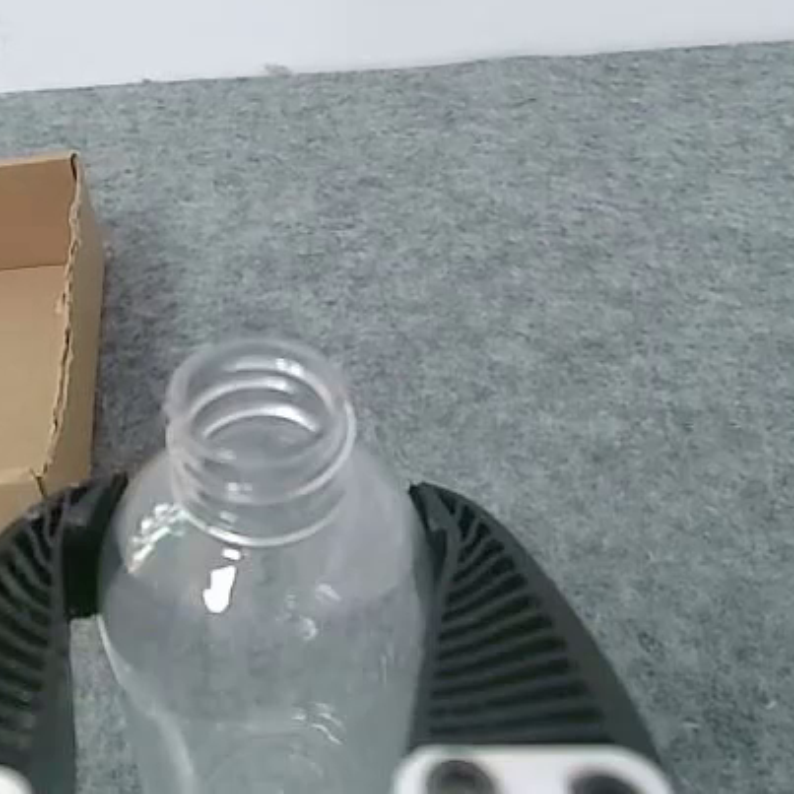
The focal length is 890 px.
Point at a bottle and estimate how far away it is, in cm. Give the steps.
Location: (263, 566)
Edge pixels: (101, 567), (428, 567)
Apparent size = 428 - 101 = 327 px
Physical size ~ 4.2 cm
Distance = focal length * physical size / apparent size = 890 * 4.2 / 327 = 11.4 cm
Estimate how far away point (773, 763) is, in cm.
22.2
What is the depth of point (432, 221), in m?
0.384
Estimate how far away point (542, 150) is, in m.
0.412
